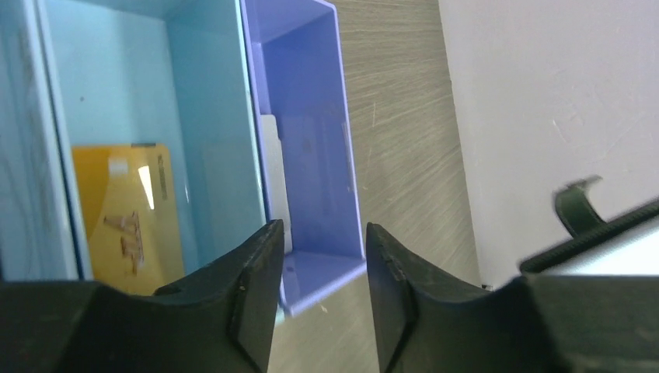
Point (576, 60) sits 441 mm from the camera.
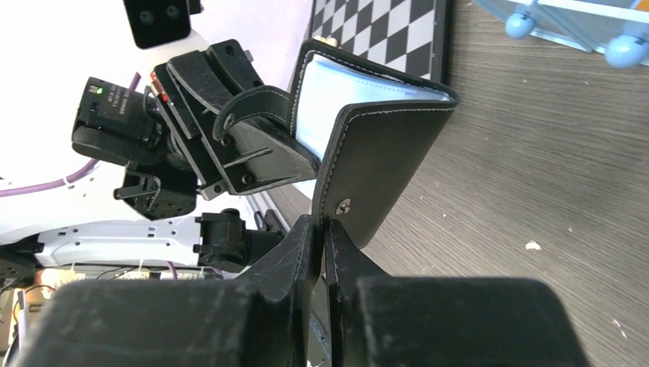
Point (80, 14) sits 577 mm from the camera.
